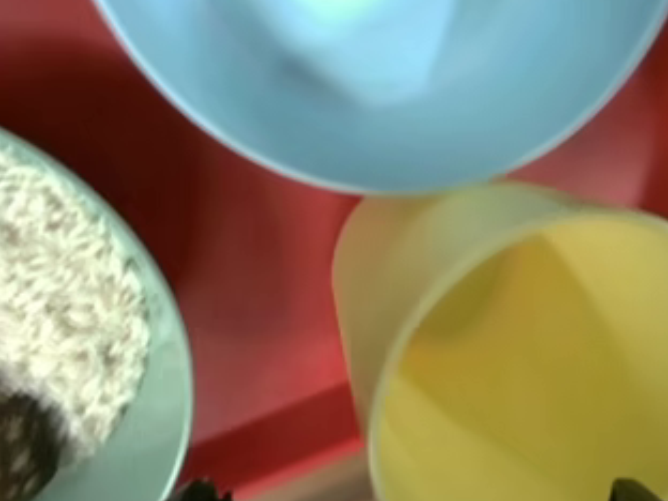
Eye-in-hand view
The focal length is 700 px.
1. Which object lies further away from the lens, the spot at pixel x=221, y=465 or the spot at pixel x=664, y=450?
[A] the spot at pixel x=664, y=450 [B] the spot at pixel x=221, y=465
[B]
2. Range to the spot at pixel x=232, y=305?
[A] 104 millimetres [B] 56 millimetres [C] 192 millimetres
[C]
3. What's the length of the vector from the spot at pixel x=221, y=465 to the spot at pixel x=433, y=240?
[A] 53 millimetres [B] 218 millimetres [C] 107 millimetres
[C]
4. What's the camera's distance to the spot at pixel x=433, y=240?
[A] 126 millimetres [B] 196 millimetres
[A]
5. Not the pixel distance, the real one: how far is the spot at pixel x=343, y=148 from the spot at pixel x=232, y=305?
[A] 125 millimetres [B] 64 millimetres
[B]
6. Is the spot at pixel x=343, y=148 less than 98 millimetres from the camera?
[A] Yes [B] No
[B]
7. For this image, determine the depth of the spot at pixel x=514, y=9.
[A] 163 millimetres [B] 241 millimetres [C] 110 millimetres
[A]
